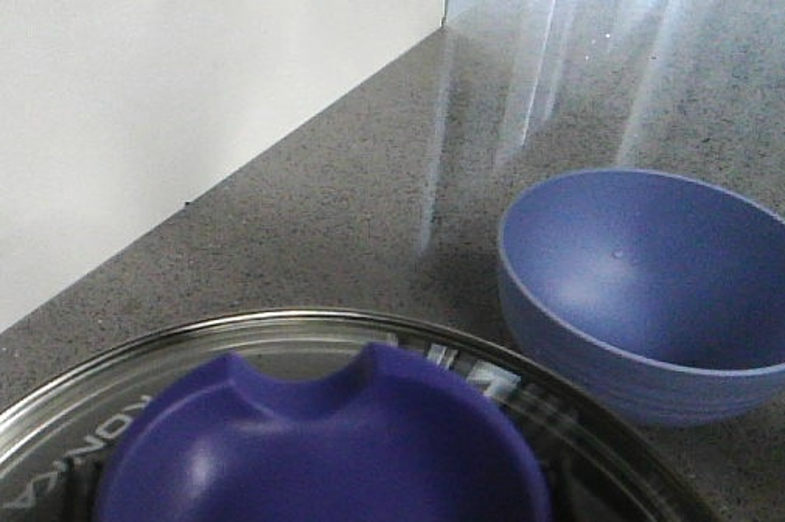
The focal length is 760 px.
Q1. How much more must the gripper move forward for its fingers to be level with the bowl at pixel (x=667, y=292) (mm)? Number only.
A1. 277

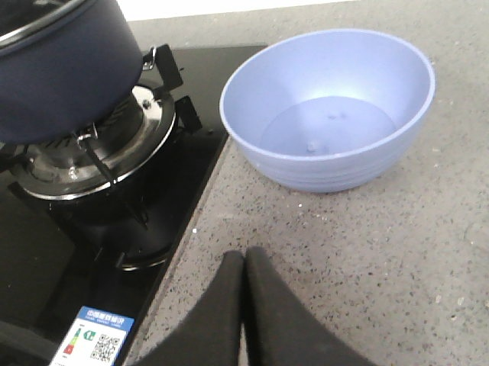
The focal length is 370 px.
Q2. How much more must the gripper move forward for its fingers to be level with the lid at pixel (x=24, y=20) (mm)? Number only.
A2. 183

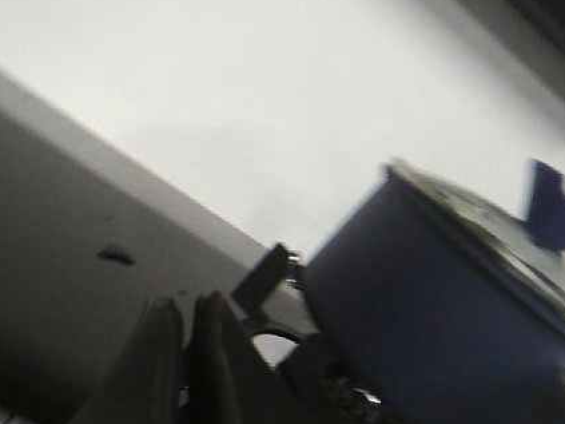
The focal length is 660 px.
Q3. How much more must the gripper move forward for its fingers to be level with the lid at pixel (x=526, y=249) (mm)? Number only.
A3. 182

